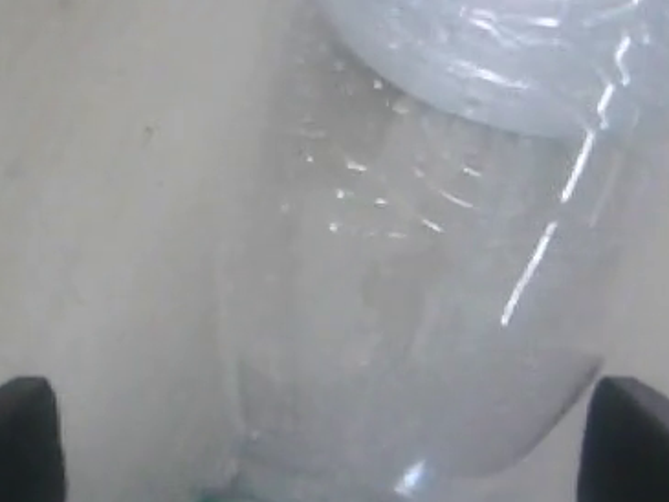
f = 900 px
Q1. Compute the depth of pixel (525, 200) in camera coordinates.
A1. Around 0.157 m.

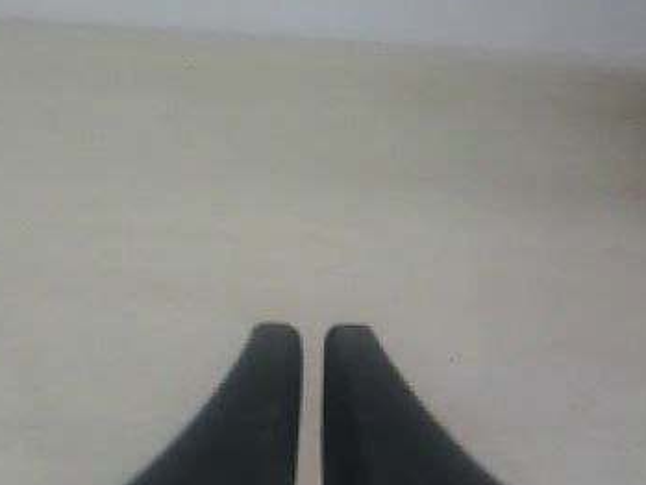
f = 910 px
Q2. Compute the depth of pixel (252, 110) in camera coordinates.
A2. Around 0.570 m.

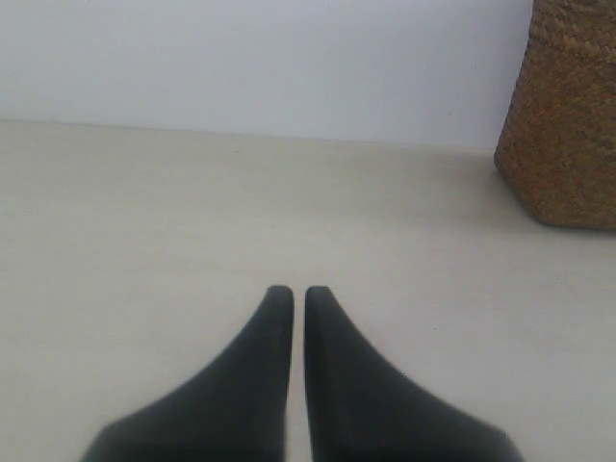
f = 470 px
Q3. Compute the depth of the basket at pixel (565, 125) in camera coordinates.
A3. Around 0.453 m.

